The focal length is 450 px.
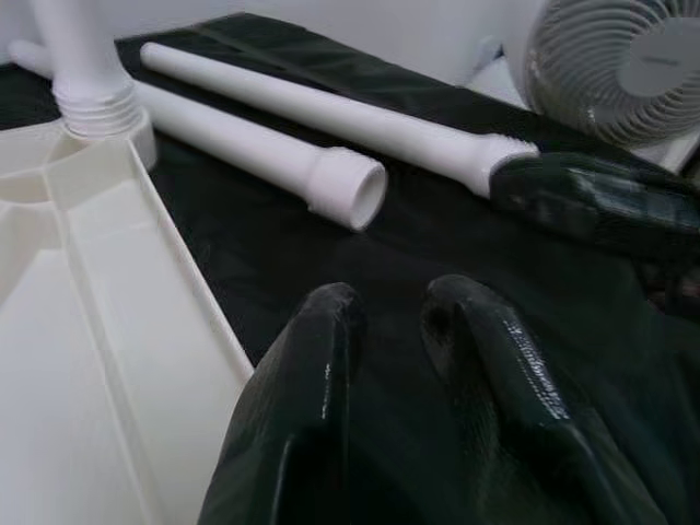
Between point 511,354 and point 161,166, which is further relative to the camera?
point 161,166

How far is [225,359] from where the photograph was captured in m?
0.181

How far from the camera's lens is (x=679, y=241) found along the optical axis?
14.0 centimetres

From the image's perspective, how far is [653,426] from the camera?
191 mm

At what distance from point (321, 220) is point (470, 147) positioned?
110mm

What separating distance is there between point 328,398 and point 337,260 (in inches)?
7.19

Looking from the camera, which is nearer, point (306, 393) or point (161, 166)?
point (306, 393)

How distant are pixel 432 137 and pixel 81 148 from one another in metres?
0.213

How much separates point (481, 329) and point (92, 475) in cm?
14.6

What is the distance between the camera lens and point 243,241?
25.2 centimetres

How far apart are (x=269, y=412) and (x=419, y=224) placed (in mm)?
224

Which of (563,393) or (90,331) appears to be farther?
(90,331)

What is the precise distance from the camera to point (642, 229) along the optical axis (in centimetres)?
14.0

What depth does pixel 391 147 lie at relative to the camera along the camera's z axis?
31.1 cm

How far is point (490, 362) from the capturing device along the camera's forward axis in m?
0.065

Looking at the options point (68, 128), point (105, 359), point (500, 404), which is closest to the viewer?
point (500, 404)

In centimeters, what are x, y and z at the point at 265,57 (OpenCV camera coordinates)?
(-9.1, -20.8, 44.6)

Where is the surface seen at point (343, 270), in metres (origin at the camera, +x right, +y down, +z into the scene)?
(-0.006, 0.004, 0.239)

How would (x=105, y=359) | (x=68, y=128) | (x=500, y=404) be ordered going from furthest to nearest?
1. (x=68, y=128)
2. (x=105, y=359)
3. (x=500, y=404)

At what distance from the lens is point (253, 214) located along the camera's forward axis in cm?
27.0

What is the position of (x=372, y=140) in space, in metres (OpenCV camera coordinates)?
(0.012, -0.087, 0.316)

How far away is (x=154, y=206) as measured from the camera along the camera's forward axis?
24.1 centimetres

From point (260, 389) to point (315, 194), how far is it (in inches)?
7.74
